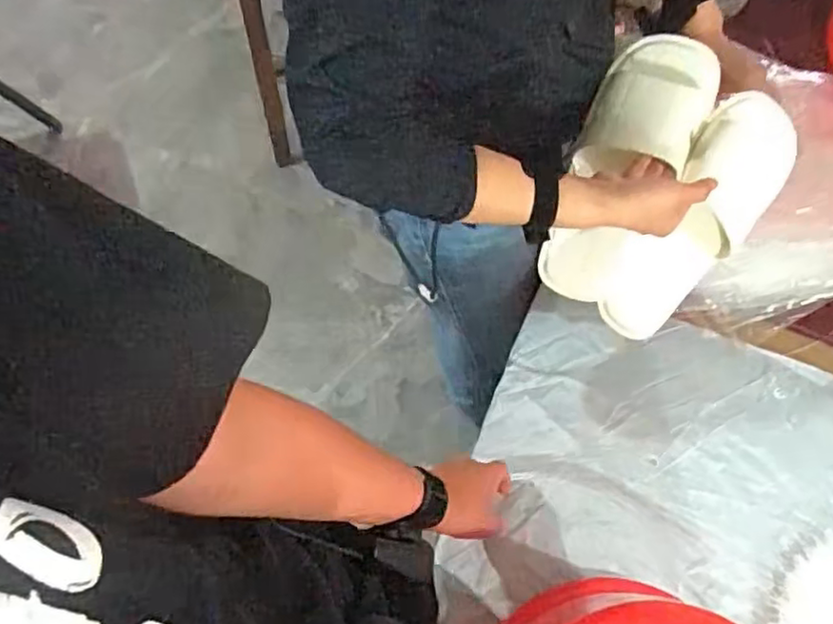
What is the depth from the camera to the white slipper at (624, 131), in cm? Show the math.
Edge pixels: (685, 37), (557, 295)
True size across the line of sight ~ 29.0 cm
Size in the image = sqrt((685 - 557)**2 + (295 - 37)**2) = 288 px
Focal length ~ 670 px
Depth = focal length * true size / size in the image = 670 * 29.0 / 288 = 67.5 cm
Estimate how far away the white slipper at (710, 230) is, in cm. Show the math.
Edge pixels: (776, 102), (626, 338)
True size across the line of sight ~ 29.9 cm
Size in the image = sqrt((776 - 626)**2 + (338 - 102)**2) = 280 px
Depth = focal length * true size / size in the image = 670 * 29.9 / 280 = 71.5 cm
